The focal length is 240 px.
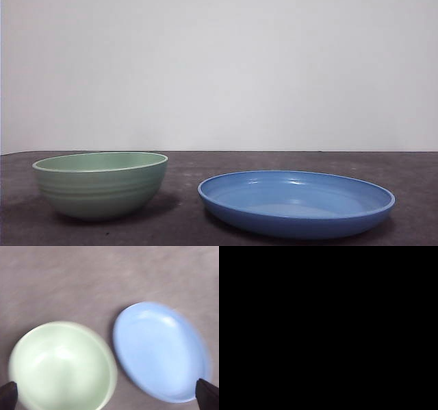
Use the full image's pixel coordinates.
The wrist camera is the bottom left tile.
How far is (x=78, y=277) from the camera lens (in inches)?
18.99

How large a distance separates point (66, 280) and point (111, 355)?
170 mm

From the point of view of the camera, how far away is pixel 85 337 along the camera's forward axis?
0.367m

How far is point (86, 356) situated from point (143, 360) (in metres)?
0.114

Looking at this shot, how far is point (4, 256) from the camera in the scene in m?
0.434

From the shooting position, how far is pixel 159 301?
54.8cm

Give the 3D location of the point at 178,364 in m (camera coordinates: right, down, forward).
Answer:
(0.133, 0.071, 0.466)

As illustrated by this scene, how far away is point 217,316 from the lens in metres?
0.608

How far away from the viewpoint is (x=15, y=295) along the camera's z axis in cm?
40.3

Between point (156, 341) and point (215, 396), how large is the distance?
37.6cm

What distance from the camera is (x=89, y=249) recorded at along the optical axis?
538mm

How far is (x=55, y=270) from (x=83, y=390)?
24.2 centimetres

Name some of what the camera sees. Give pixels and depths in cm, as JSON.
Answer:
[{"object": "plate", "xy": [162, 351], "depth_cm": 46.6}, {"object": "bowl", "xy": [62, 371], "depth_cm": 36.5}]

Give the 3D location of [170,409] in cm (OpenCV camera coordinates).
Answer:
(10.4, 13.9, 41.4)

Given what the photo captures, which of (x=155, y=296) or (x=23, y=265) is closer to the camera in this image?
(x=23, y=265)

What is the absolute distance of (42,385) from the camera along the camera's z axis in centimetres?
34.0

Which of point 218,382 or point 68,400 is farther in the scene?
point 218,382

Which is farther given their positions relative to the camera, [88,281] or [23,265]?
[88,281]
